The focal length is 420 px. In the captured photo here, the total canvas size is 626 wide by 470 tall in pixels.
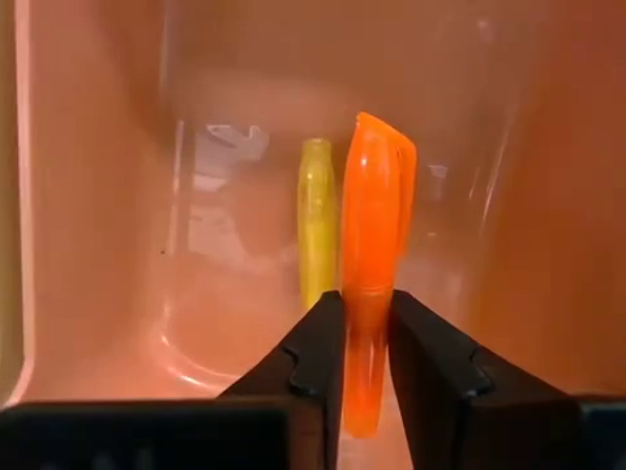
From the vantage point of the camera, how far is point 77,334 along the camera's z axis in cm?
12.4

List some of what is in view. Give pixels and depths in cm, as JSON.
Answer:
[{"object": "shiny orange plastic marker", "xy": [374, 235], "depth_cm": 9.1}]

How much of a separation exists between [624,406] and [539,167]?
0.365 feet

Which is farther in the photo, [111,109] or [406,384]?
[111,109]

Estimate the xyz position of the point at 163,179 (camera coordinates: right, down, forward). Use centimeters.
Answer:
(-5.1, -1.9, 14.6)

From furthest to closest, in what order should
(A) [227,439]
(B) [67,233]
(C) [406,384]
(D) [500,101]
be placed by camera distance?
(D) [500,101] > (B) [67,233] > (C) [406,384] > (A) [227,439]

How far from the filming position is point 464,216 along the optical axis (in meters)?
0.144

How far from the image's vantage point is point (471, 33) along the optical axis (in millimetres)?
129

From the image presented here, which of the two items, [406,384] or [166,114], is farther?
[166,114]

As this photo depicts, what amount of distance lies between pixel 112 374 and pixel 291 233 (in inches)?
3.02

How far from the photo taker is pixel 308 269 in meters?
0.137

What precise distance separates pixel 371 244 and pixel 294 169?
2.42 inches

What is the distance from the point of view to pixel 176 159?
0.146 meters

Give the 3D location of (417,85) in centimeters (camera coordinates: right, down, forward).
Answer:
(3.4, -4.8, 13.5)

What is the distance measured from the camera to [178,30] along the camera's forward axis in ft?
0.445

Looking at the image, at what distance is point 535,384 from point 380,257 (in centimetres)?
4.0

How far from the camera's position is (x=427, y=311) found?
0.090 metres

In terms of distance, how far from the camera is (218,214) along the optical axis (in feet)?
0.495
